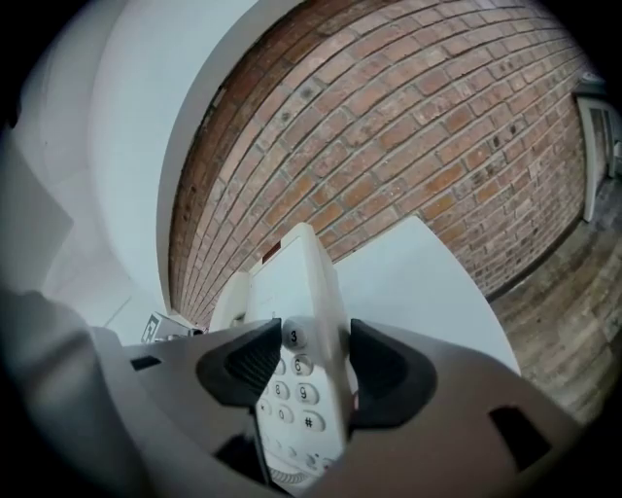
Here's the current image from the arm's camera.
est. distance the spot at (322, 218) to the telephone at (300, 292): 395mm
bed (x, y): not found
